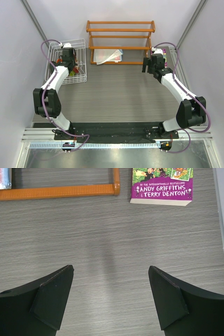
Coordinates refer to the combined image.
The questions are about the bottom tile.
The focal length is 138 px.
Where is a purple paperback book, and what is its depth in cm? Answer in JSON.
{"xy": [163, 185], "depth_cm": 28.9}
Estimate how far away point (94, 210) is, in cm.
30.9
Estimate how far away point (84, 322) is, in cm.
29.7
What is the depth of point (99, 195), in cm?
31.1
